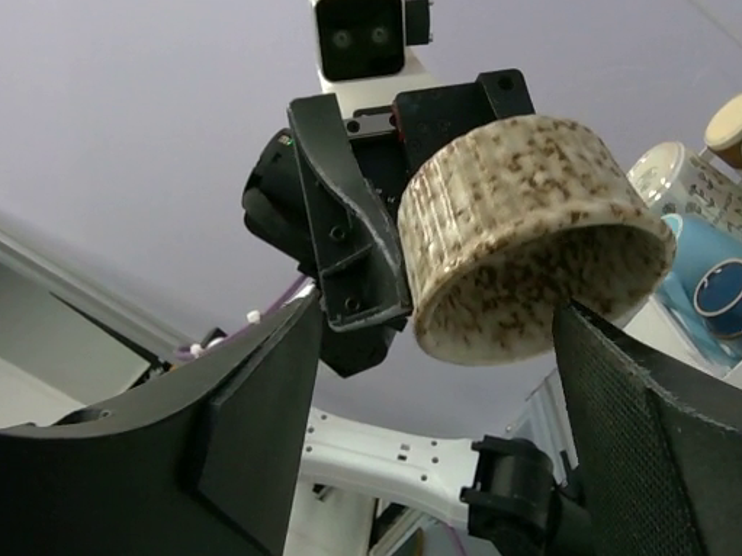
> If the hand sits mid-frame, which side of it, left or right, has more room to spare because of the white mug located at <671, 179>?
Left
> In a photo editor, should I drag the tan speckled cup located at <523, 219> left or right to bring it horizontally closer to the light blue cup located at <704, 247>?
Right
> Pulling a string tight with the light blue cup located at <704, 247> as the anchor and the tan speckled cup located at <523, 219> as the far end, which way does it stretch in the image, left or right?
Left
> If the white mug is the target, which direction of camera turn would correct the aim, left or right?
Right
